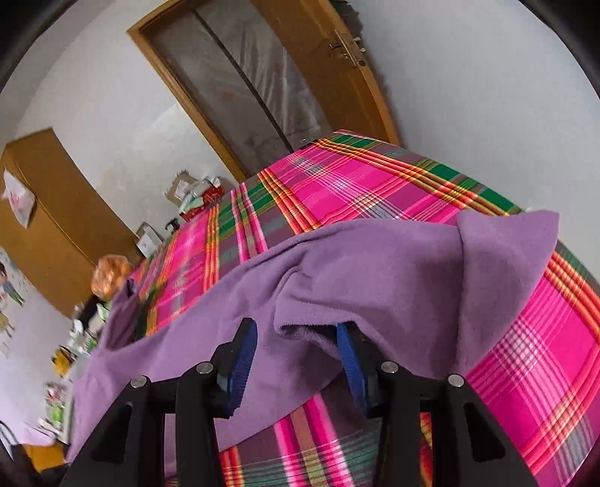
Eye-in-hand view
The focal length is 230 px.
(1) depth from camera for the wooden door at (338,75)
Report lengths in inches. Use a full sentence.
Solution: Relative to the camera, the wooden door at (338,75) sits at a depth of 31.2 in.
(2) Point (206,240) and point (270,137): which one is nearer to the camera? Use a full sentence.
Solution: Point (206,240) and point (270,137) differ in depth, and the closer of them is point (206,240).
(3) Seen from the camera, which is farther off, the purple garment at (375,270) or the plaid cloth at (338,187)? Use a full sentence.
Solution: Between the purple garment at (375,270) and the plaid cloth at (338,187), the object deeper in the scene is the plaid cloth.
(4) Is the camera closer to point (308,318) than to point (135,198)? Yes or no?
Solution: Yes
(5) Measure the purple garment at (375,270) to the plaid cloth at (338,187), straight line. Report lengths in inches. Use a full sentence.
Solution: The purple garment at (375,270) and the plaid cloth at (338,187) sit about 6.6 in from each other.
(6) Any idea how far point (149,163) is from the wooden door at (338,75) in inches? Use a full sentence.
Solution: In the real scene, point (149,163) and the wooden door at (338,75) are separated by 52.2 in, point to point.
